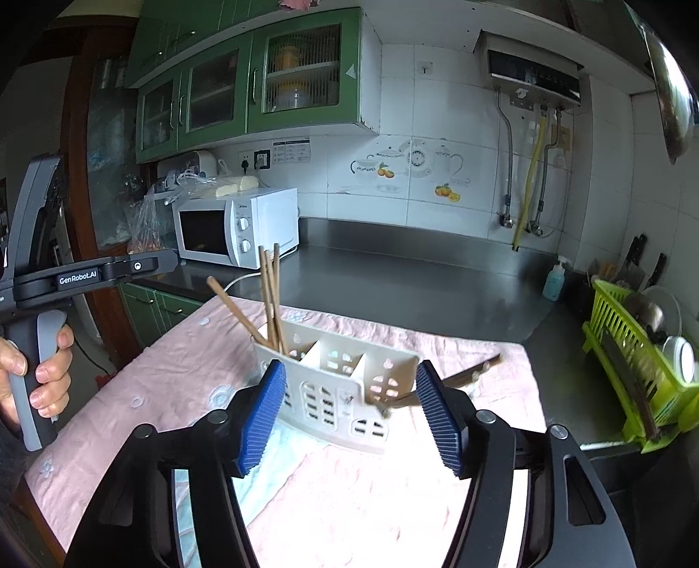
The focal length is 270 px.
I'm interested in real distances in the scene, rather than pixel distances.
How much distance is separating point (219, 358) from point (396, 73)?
1.080 meters

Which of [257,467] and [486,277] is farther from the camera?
[486,277]

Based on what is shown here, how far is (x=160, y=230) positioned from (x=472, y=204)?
1.345 metres

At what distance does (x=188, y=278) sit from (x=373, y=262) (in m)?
0.671

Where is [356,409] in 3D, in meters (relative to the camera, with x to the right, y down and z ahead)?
(0.008, 0.121, 0.275)

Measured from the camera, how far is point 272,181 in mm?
1075

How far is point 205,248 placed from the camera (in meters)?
0.901

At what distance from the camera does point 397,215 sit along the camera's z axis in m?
1.005

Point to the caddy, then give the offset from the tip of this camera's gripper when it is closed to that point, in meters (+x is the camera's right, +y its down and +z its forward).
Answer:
[337, 393], offset (-0.013, 0.065, 0.143)

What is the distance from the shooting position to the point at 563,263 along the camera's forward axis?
2.348 feet

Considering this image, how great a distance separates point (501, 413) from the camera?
35.9 cm

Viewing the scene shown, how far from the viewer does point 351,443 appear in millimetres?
312

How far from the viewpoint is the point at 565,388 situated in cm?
40.6

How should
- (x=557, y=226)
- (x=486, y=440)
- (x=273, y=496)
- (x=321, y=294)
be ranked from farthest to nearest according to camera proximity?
(x=557, y=226), (x=321, y=294), (x=273, y=496), (x=486, y=440)

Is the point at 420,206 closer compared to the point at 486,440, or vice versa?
the point at 486,440

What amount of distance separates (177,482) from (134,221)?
3.956 feet

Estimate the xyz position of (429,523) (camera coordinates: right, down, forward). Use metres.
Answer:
(0.093, 0.262, 0.220)

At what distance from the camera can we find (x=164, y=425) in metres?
0.313
